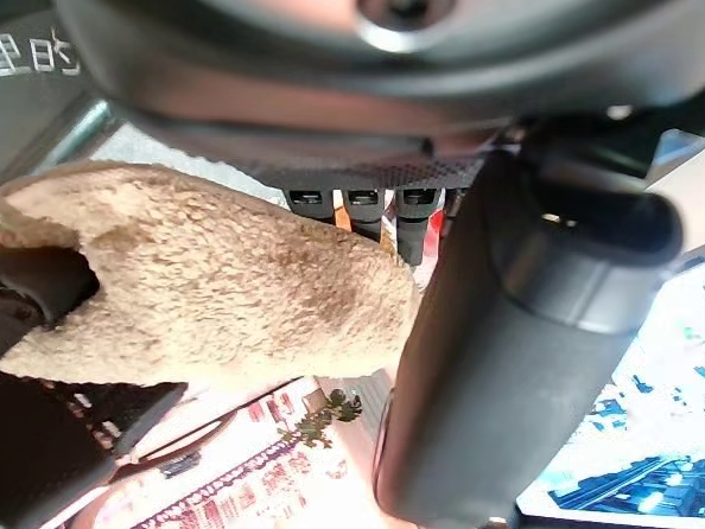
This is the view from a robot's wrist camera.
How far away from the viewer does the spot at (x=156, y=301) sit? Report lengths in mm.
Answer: 95 millimetres
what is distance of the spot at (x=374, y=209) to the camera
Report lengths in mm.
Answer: 121 millimetres
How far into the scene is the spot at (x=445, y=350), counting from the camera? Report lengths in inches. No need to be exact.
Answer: 3 inches
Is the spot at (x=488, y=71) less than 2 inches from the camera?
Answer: no
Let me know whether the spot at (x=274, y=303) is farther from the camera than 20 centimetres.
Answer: no
